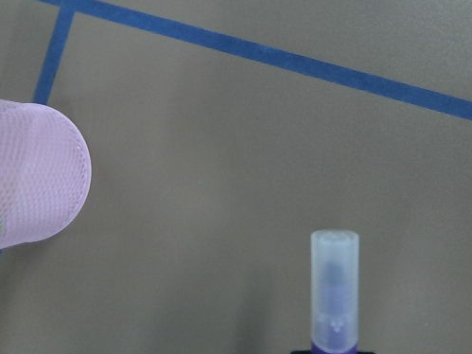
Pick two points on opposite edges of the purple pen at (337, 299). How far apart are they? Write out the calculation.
Actual size: about 1.7 cm
Edge pixels: (311, 299), (358, 299)
Size in pixels = 358 - 311 = 47 px
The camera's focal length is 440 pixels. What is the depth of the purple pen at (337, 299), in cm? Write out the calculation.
Depth = focal length * actual size / size in pixels = 440 * 1.7 / 47 = 15.9 cm
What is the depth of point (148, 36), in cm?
26.0
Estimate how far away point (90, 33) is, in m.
0.264
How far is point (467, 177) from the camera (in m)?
0.240
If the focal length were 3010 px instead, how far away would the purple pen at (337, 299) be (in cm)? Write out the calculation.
Depth = focal length * actual size / size in pixels = 3010 * 1.7 / 47 = 108.9 cm
